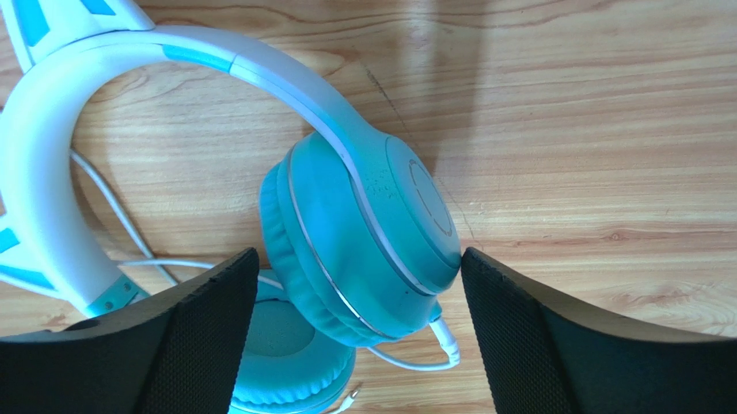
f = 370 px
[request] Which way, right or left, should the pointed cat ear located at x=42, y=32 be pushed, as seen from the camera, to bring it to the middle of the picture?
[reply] right
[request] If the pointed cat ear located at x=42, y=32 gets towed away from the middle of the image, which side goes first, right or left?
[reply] left
